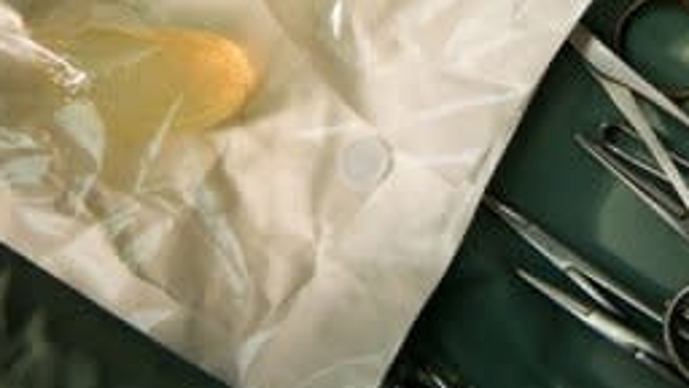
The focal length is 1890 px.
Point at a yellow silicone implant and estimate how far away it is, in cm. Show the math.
Location: (149, 76)
Opposite edges: (47, 66), (254, 87)
Size in pixels = √((254 - 47)² + (87 - 66)²) = 208 px
Physical size ≈ 5.9 cm
Distance = focal length × physical size / size in pixels = 1890 × 5.9 / 208 = 53.6 cm
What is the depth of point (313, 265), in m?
0.541
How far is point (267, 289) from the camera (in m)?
0.540
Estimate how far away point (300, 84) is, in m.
0.548
